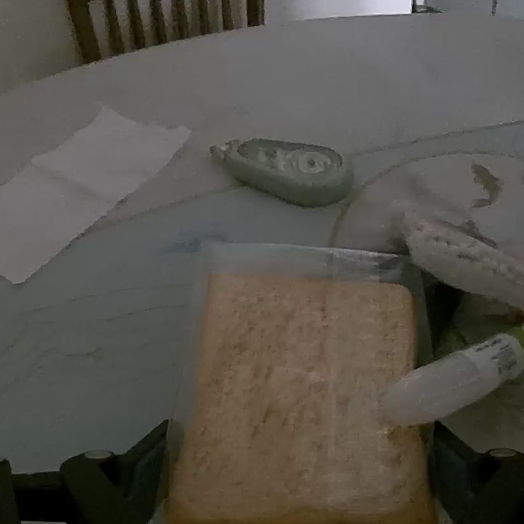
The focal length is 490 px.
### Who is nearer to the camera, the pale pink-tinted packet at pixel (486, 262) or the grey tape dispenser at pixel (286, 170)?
The nearer one is the pale pink-tinted packet.

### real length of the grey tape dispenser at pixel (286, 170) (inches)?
I make the grey tape dispenser at pixel (286, 170) about 3.4 inches.

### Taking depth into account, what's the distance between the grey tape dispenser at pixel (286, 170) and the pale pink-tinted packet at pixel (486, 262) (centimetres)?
That's roughly 15.5 centimetres.

